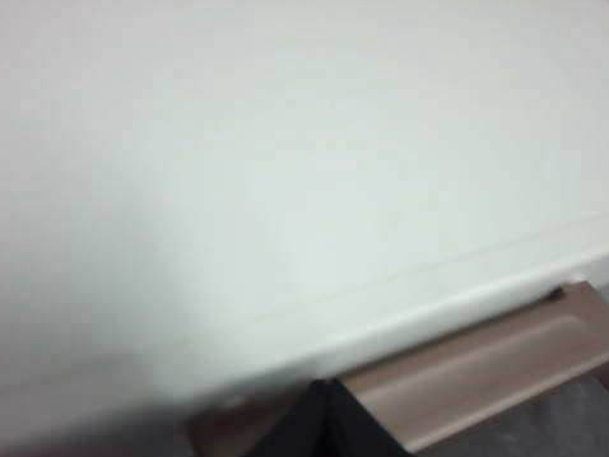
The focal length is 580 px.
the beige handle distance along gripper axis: 4 cm
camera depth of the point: 12 cm
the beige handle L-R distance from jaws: 5 cm right
